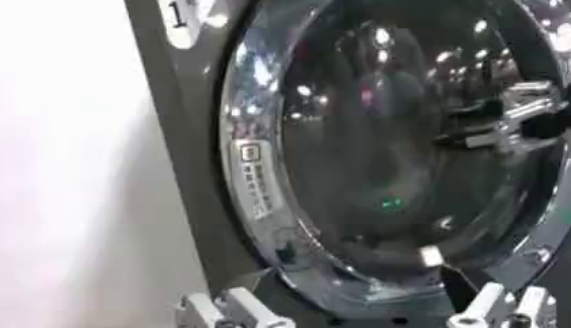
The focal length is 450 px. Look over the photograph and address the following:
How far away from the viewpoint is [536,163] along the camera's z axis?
25.33 inches

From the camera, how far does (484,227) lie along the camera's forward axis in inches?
25.62

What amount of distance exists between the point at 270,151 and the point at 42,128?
1.027 metres

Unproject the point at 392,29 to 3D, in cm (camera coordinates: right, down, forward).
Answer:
(15.0, -18.8, 61.4)

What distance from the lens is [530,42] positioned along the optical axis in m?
0.610

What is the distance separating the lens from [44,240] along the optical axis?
1375mm

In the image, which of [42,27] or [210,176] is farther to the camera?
[42,27]

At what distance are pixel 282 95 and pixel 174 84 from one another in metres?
0.140

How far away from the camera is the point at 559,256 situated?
2.178 feet

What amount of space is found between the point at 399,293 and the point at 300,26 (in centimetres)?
37.1

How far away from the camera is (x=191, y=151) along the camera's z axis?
1.975 ft

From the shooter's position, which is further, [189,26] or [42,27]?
[42,27]

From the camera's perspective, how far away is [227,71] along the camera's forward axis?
1.857 ft

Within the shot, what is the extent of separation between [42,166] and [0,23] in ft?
1.290

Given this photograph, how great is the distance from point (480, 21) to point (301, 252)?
0.414 meters

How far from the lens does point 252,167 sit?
0.563 metres

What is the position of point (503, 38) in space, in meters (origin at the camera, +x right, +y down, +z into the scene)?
(0.320, -0.184, 0.625)

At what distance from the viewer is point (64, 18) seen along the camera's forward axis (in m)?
1.321

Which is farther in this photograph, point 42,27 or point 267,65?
point 42,27

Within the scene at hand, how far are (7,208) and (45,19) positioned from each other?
1.759 ft

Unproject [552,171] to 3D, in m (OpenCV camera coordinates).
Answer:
(0.402, 0.011, 0.627)
